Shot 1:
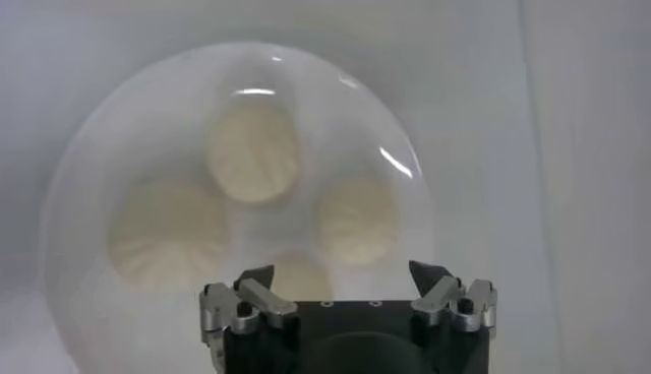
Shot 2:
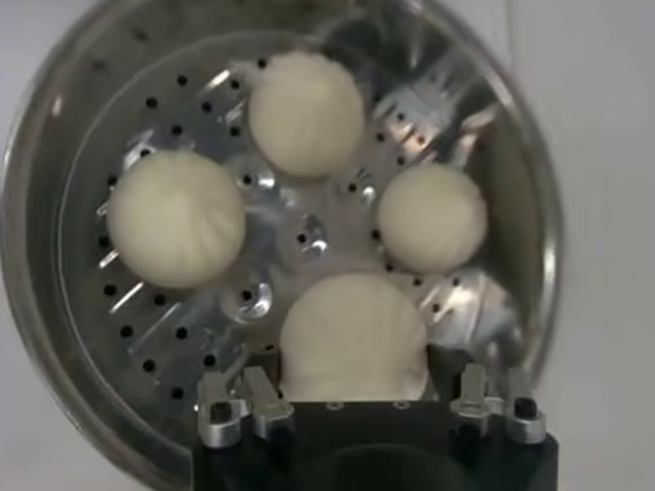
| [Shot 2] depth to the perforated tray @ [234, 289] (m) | 0.28 |
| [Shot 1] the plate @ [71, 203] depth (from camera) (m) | 0.23 |
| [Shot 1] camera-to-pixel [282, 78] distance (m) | 0.29 |
